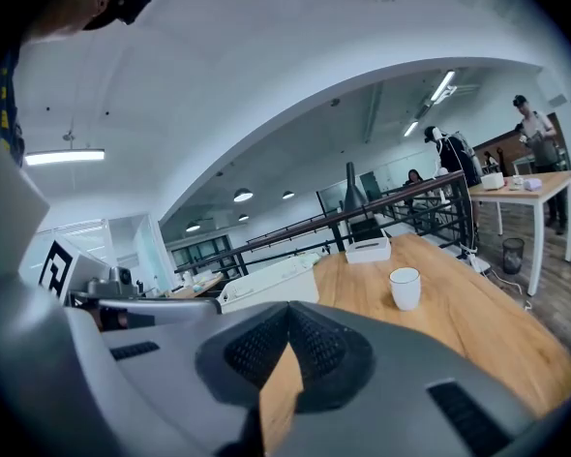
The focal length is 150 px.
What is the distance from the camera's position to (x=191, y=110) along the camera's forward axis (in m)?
1.764

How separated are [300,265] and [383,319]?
1.278 feet

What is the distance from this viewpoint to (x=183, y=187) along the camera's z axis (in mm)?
2086

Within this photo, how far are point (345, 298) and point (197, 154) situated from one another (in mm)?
2449

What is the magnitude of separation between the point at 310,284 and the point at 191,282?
152.6cm

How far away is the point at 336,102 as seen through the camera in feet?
6.828

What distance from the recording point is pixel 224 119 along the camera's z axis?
156.4 centimetres

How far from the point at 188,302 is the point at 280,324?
72 mm

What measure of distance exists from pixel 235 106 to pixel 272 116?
64.6cm

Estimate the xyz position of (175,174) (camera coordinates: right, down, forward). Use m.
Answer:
(-1.959, -0.957, 2.167)

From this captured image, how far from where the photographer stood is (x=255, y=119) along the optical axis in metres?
1.380

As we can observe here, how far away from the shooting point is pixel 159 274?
267.5 cm

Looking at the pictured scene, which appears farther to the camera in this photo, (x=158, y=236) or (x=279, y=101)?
(x=158, y=236)

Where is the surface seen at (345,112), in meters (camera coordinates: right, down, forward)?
(1.587, -3.085, 3.096)

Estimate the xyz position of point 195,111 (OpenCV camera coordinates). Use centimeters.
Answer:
(-142.8, -184.8, 173.9)

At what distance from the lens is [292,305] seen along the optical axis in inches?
3.82

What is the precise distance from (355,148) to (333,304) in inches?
244.92

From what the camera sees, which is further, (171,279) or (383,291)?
(171,279)

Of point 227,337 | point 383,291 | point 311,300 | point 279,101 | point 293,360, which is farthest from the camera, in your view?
point 279,101

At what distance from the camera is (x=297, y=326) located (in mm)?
88

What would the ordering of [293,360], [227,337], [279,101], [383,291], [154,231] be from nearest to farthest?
[227,337], [293,360], [383,291], [279,101], [154,231]

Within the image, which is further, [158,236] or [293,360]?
[158,236]

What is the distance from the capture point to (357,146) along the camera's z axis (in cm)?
492.1
